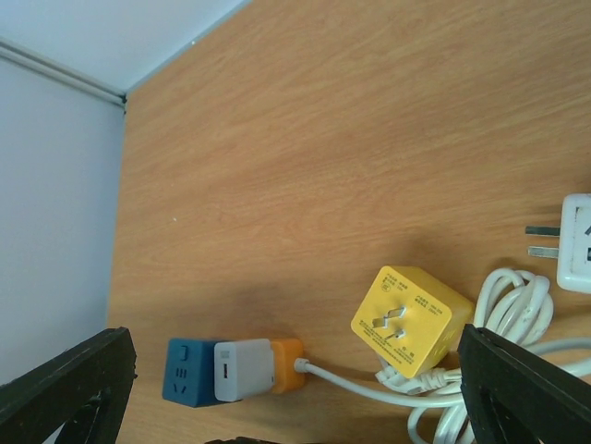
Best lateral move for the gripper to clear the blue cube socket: right.
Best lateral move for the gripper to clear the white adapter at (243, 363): right.
